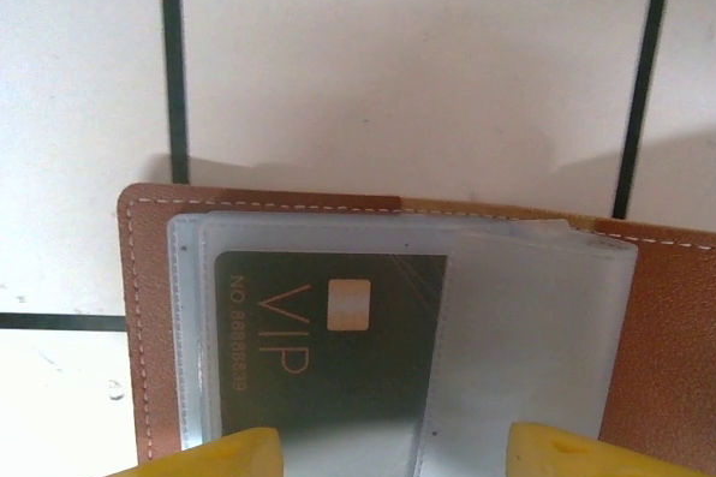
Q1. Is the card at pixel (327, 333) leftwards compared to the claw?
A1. yes

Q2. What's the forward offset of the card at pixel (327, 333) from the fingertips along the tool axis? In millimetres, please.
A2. 11

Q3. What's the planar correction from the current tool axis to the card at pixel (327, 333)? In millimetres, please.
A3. 13 left; 21 up

